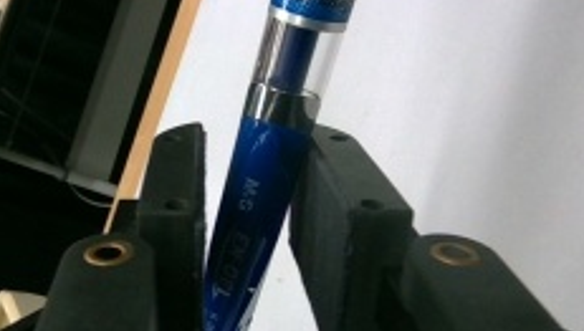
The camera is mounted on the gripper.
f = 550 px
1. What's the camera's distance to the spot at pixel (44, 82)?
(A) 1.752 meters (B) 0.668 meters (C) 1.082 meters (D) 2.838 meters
(A)
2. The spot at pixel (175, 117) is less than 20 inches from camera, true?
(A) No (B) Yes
(B)
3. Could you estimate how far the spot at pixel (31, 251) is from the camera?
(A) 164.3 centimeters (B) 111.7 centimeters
(A)
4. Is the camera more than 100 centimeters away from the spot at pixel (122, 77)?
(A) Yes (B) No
(A)
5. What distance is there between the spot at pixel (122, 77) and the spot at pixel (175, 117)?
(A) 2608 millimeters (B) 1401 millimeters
(B)
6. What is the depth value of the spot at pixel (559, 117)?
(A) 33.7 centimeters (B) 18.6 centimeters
(B)
